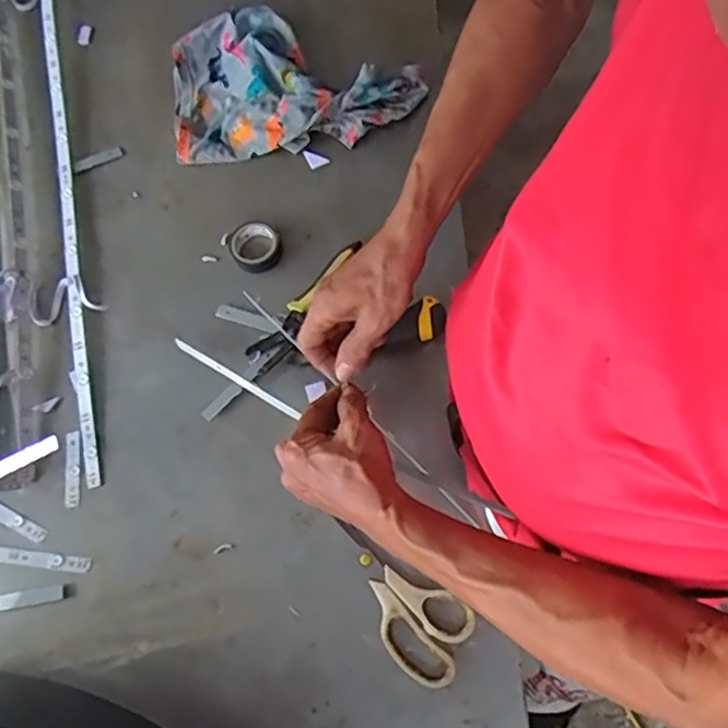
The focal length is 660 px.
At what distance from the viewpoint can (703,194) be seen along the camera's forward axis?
241 millimetres

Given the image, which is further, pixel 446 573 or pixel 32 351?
pixel 32 351

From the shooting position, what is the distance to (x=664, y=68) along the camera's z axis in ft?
0.830

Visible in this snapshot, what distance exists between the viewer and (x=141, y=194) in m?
0.780

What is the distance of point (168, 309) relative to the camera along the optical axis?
2.346 ft

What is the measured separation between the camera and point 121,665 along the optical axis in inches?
23.27

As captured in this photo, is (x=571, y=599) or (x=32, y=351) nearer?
(x=571, y=599)

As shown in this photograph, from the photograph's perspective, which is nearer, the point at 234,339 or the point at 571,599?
the point at 571,599

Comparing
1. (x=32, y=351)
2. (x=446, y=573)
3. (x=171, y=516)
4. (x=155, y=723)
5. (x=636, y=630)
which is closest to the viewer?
(x=636, y=630)

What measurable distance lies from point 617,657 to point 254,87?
700mm

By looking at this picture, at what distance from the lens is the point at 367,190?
2.489ft

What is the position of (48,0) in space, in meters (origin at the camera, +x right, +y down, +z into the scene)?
(-0.415, -0.479, 0.887)

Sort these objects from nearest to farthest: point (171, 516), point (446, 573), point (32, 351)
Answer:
point (446, 573), point (171, 516), point (32, 351)

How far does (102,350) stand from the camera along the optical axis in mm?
699

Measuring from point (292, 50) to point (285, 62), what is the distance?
0.033 meters

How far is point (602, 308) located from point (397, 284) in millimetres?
200

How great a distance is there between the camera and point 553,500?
408 millimetres

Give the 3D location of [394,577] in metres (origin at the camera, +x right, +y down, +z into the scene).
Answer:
(0.027, 0.190, 0.588)

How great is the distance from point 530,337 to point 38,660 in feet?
1.717

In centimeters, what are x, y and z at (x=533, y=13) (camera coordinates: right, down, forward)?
(12.5, -25.8, 48.1)

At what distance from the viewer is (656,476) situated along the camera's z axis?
1.150 feet

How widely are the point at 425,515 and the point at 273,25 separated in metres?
0.643

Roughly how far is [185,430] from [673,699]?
0.484 meters
